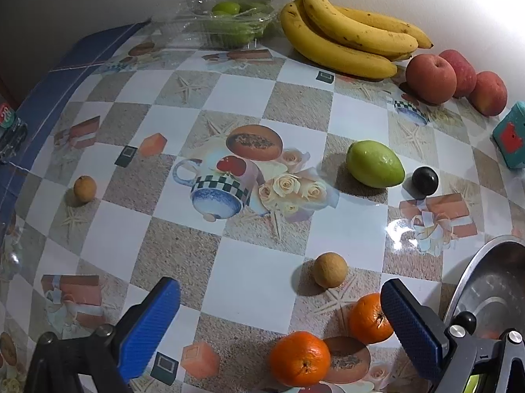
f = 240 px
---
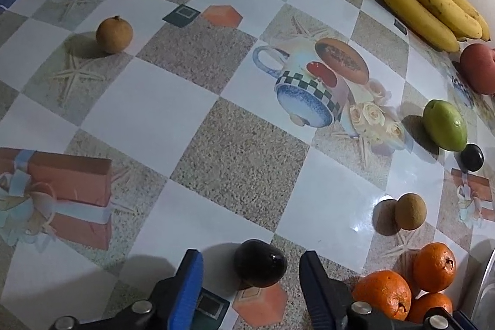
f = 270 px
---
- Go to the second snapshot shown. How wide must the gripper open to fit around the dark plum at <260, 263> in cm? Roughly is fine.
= 3
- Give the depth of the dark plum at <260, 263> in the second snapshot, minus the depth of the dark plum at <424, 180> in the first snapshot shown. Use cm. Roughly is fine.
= -7
